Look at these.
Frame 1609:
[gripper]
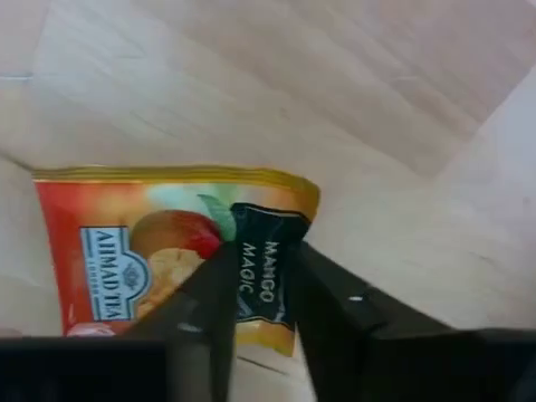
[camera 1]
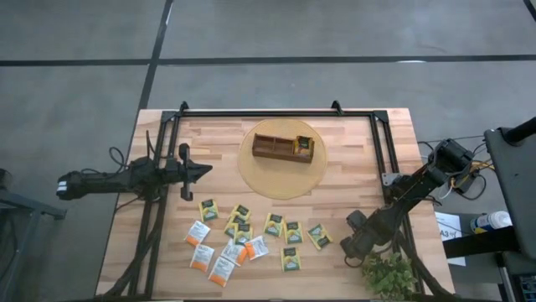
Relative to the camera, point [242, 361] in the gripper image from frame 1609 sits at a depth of 13.4 cm.
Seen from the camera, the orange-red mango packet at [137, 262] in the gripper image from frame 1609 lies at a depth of 9.3 cm.
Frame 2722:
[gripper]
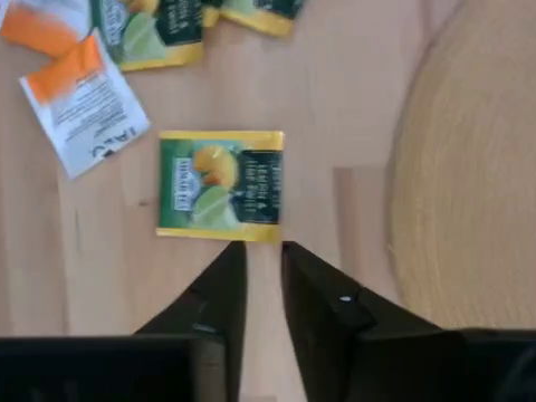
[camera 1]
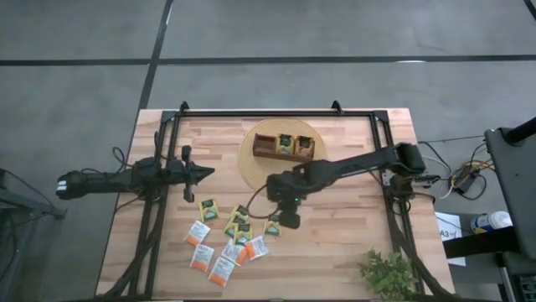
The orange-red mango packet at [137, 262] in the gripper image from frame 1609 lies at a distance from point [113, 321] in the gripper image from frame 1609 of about 2.0 cm.
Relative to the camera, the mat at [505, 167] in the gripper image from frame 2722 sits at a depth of 20.5 cm.
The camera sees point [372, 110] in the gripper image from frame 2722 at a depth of 21.4 cm.
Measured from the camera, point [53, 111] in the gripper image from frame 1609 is 8.0 cm away.
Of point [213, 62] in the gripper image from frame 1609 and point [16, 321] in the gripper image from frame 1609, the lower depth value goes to point [213, 62] in the gripper image from frame 1609.
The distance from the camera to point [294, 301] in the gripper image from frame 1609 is 9.7 cm.
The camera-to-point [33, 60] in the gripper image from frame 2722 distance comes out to 22.8 cm.
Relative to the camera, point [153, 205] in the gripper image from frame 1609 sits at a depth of 8.9 cm.
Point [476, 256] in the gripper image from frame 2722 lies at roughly 20.6 cm from the camera.
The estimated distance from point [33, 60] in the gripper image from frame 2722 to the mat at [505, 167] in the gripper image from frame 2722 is 29.6 cm.
